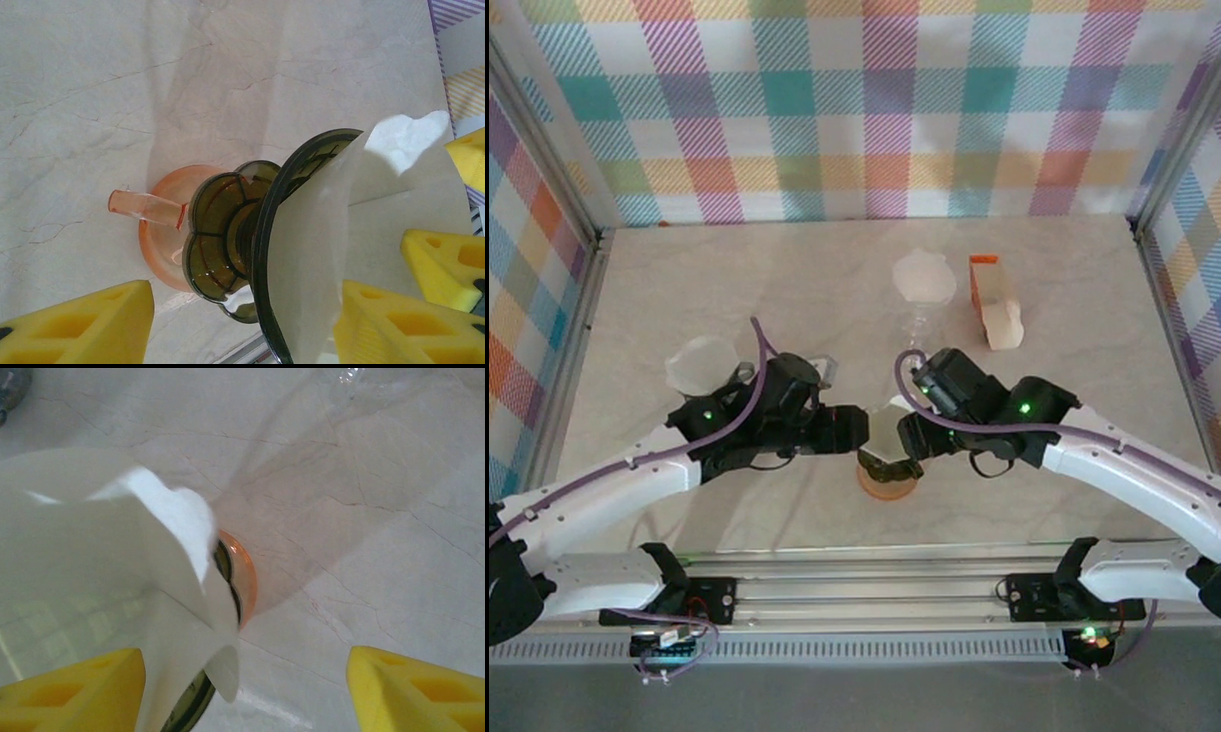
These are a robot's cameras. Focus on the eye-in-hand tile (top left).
Let me know the depth of the dripper at (227, 235).
=> approximately 0.170 m
depth from camera for the paper filter at (356, 250)
=> approximately 0.133 m
How far is the paper filter at (356, 250) located from the orange cup at (163, 235)?
=> approximately 0.151 m
Camera-to-orange cup at (163, 235) range?
=> approximately 0.234 m
Please verify whether the lens is less than 1 m from the point at (467, 62).
=> yes
